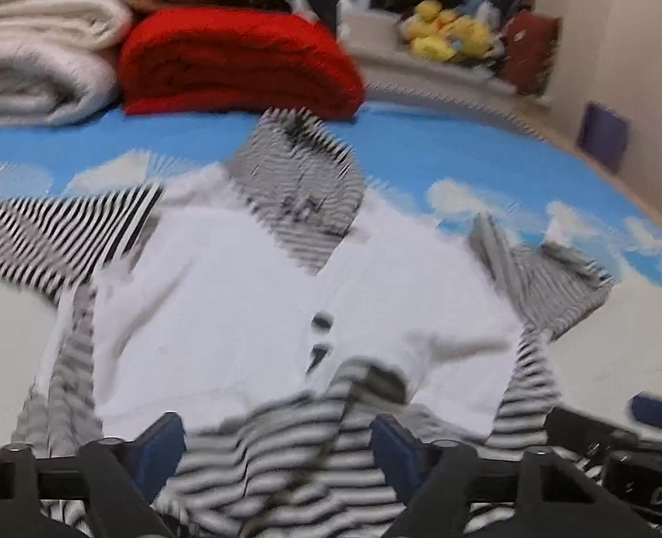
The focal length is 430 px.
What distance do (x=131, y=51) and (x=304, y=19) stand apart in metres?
0.424

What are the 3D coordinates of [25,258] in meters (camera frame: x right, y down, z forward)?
(-0.347, -0.022, 0.402)

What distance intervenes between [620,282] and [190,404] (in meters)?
0.732

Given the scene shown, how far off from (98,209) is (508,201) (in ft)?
2.376

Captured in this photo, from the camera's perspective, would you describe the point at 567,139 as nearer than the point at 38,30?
No

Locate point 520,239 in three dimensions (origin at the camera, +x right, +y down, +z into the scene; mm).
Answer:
(322, -57, 678)

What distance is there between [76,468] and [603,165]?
1.786m

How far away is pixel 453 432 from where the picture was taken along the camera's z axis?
336mm

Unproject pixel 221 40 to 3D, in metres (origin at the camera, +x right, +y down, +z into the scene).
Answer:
(-0.215, -0.494, 0.800)

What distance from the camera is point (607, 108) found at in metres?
1.332

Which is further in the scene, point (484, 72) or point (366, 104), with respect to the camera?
point (484, 72)

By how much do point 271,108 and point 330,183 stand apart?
40.3 centimetres

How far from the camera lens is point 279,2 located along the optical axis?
899mm

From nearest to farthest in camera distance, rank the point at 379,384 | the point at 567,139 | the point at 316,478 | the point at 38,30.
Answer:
the point at 316,478 < the point at 379,384 < the point at 38,30 < the point at 567,139

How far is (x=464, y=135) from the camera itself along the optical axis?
114.6 centimetres

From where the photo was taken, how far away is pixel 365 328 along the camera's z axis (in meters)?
0.418

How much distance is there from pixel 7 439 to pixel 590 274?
769 millimetres

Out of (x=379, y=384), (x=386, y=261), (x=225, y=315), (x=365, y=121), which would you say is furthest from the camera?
(x=365, y=121)

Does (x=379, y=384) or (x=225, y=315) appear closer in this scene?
(x=379, y=384)

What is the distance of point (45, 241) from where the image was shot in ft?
1.424

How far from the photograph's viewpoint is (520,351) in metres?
0.423

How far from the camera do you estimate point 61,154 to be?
66.6cm

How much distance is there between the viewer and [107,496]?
0.214ft
